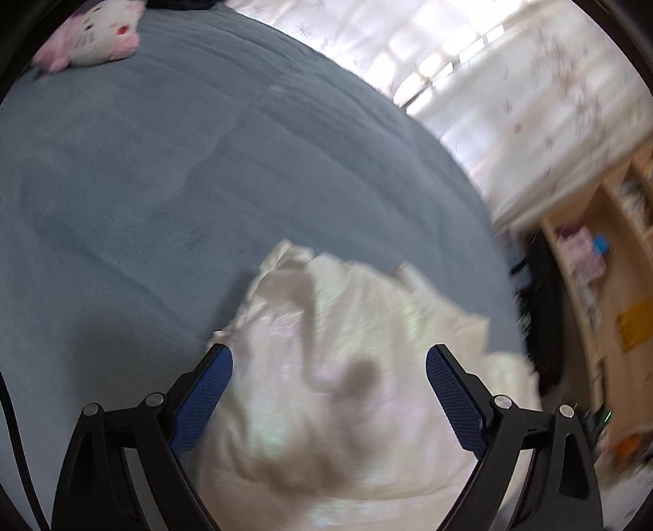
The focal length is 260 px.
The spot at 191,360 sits 16.6 centimetres from the camera.
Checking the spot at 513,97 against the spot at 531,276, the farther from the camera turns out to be the spot at 531,276.
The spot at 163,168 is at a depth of 21.7 centimetres.
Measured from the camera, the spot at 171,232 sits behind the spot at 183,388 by 13.0 centimetres.
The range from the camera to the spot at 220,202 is 24.4 centimetres.
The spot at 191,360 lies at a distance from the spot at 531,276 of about 129.2 centimetres.
